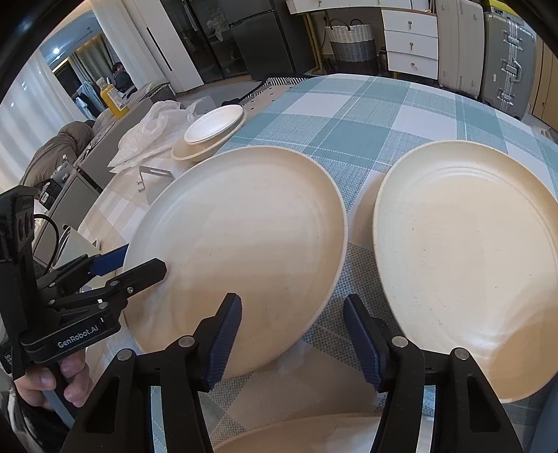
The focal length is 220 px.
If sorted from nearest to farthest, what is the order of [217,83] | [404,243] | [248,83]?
[404,243] → [248,83] → [217,83]

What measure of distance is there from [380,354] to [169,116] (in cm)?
78.3

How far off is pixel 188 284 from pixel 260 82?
2.566 metres

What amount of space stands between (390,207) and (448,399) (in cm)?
13.8

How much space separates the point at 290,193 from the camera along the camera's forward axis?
196 mm

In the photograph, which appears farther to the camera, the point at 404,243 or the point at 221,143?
the point at 221,143

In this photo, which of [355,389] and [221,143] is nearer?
[355,389]

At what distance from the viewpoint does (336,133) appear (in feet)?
0.825

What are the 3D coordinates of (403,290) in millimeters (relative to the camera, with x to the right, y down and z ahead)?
(81, 41, 124)

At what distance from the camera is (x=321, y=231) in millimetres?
165

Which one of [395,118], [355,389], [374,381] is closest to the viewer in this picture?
[374,381]

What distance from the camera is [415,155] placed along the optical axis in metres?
0.160

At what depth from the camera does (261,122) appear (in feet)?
1.065

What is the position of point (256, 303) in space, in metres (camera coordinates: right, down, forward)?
(-0.017, 0.056, 0.155)

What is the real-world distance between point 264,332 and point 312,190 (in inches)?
4.65

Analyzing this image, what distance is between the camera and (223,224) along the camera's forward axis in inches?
8.20

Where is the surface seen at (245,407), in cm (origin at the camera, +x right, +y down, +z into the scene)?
(-2.6, 12.6, 11.7)

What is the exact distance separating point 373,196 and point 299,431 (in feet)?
0.612

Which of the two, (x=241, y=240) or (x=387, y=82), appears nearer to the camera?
(x=241, y=240)

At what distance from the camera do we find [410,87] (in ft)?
0.948

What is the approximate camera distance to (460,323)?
0.100 meters

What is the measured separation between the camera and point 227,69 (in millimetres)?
2273

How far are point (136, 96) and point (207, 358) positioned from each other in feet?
6.544
